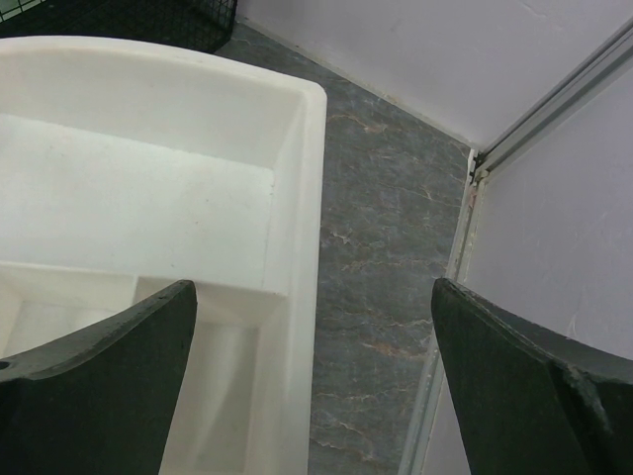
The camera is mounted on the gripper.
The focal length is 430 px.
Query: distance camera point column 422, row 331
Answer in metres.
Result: around 0.454 m
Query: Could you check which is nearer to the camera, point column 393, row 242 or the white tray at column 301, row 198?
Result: the white tray at column 301, row 198
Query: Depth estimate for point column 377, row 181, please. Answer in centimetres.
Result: around 51.6 cm
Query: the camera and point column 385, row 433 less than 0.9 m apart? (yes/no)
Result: yes
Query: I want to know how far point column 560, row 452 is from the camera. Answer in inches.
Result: around 2.8 in
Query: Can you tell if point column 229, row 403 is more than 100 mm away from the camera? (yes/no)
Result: yes
